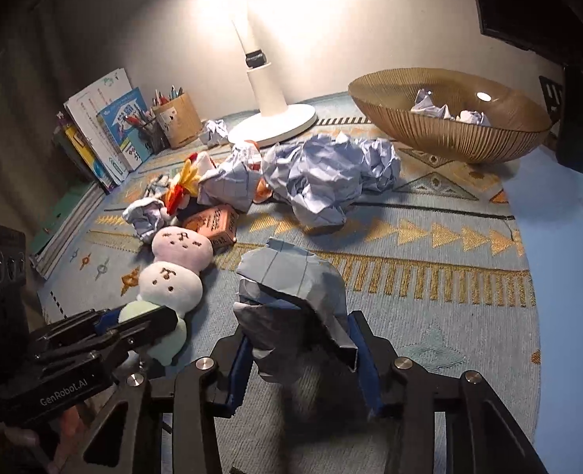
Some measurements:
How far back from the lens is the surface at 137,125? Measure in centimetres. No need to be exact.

52 centimetres.

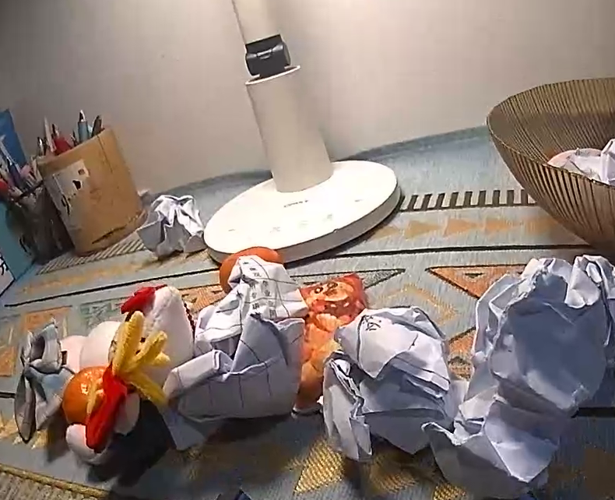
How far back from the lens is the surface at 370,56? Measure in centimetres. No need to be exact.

41 centimetres.

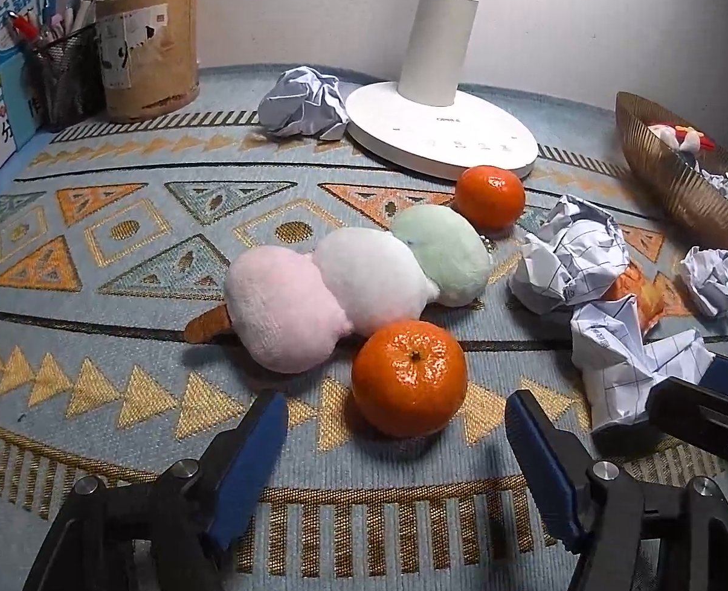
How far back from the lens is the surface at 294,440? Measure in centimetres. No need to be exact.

12 centimetres.

